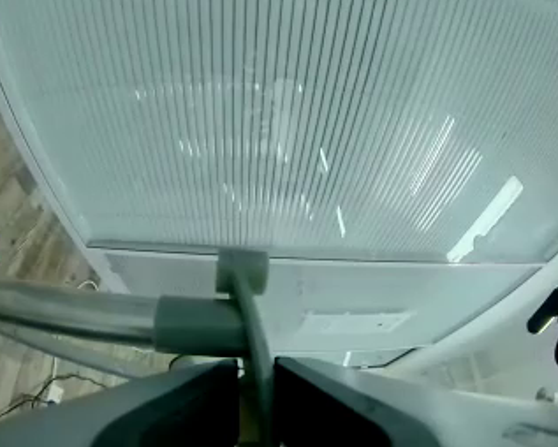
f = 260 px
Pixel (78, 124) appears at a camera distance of fifty-seven centimetres.
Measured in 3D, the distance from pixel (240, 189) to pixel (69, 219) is sixty-three centimetres.
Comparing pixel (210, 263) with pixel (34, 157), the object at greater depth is pixel (210, 263).
